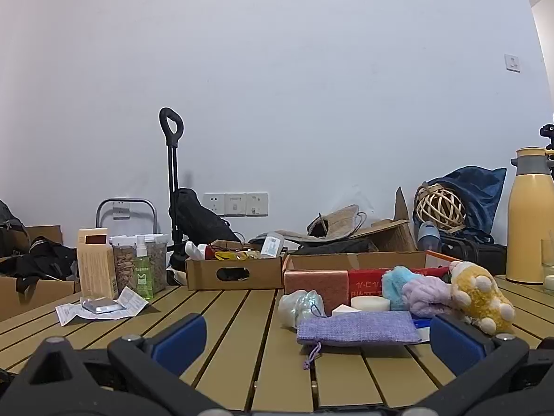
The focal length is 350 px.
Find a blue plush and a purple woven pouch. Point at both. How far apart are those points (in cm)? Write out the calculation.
Blue plush: pixel (395, 278), depth: about 50.7 cm
Purple woven pouch: pixel (366, 327), depth: about 37.6 cm
Offset in the image plane: about 7.0 cm
Depth offset = 50.7 - 37.6 = 13.1 cm
Straight-line distance = sqrt(offset in the image plane^2 + depth offset^2) = sqrt(7.0^2 + 13.1^2) = 14.9 cm
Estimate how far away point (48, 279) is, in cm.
70.8
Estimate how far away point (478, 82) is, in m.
1.359
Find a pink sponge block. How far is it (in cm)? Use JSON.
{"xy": [332, 284], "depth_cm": 52.4}
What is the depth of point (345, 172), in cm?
134.2
